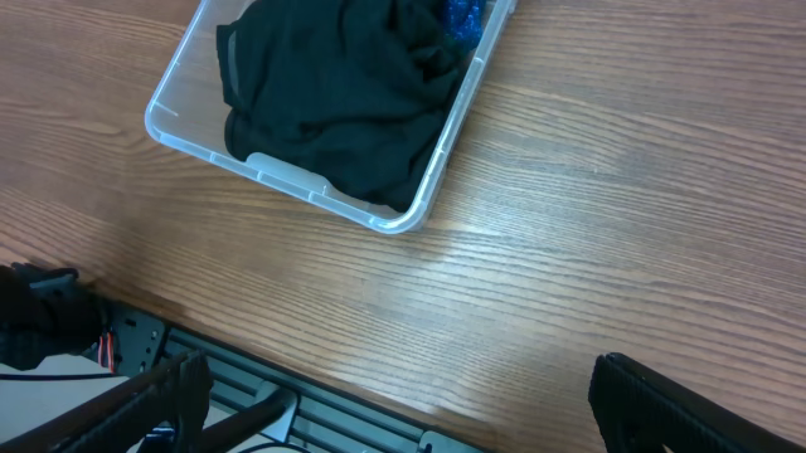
How far is the container located at x=185, y=112 from my fingertips in cm? Round it. Format: JSON -> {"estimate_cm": 40}
For the fingertips to meet the sparkly garment located at x=469, y=37, what sideways, vertical and forward/back shift is required in cm? Round it. Format: JSON Use signs: + is left and up and forward. -> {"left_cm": -7, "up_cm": 7, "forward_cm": 36}
